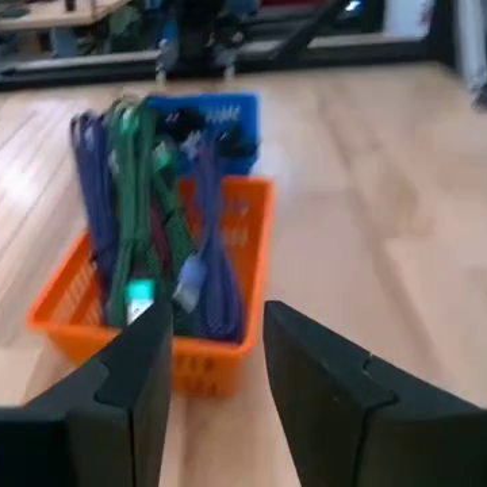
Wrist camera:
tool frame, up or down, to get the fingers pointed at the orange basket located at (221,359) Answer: Down
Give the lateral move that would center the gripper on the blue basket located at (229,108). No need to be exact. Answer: Right 0.04 meters
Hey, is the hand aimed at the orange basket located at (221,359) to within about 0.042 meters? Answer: Nope
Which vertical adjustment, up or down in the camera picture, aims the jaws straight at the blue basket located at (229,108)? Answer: Up
